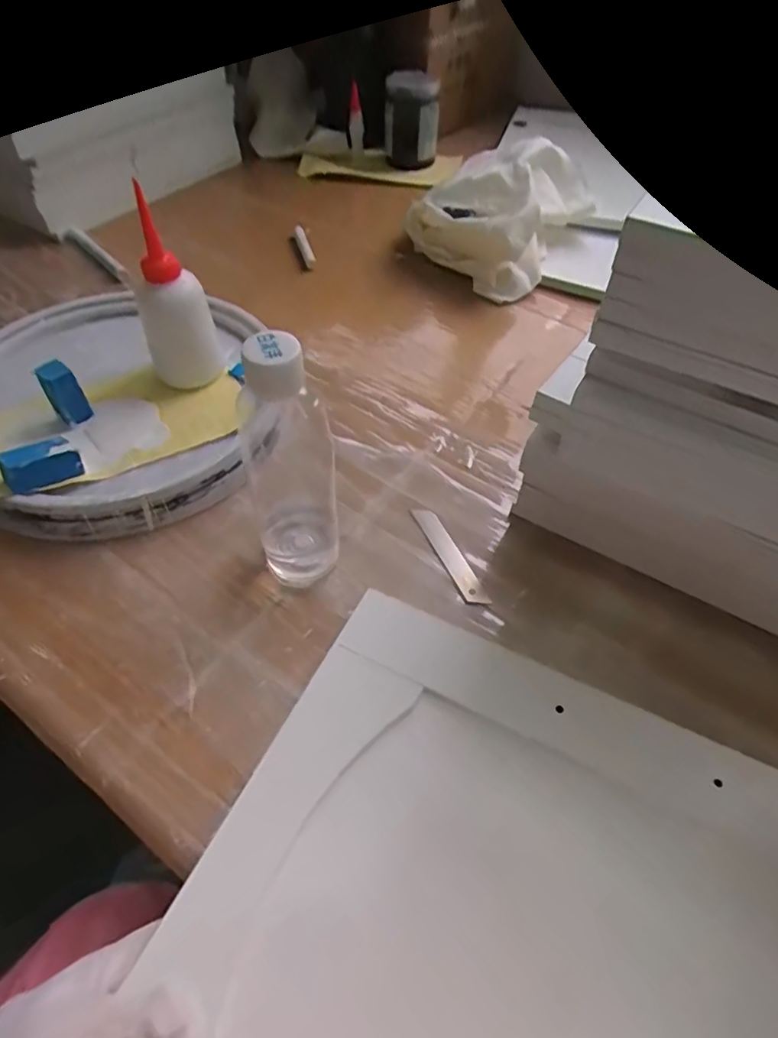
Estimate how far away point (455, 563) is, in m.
0.455
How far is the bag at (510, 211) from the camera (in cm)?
71.8
